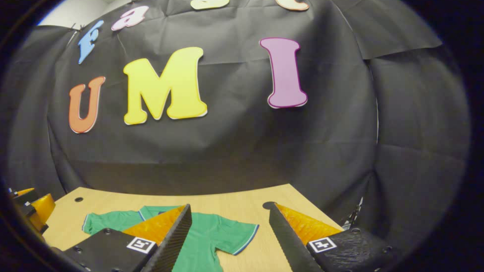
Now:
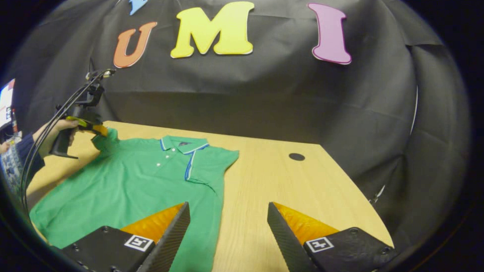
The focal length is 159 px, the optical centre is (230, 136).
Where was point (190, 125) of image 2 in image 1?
[161, 191]
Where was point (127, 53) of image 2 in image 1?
[82, 116]
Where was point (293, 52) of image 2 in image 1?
[248, 106]
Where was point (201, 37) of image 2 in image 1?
[152, 99]
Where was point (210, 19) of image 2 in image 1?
[158, 74]
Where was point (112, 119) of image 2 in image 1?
[82, 185]
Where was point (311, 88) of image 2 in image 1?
[272, 138]
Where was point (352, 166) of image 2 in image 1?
[324, 196]
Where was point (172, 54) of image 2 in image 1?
[126, 121]
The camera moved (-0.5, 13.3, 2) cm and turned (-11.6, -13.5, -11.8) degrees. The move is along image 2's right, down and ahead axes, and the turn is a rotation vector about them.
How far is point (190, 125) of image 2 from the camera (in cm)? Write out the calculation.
Same point in image 1: (161, 191)
Lens distortion: too large to triangulate
Estimated depth ≈ 64.2 cm
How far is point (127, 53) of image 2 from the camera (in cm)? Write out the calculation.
Same point in image 1: (82, 116)
Lens distortion: too large to triangulate
Estimated depth ≈ 59.3 cm
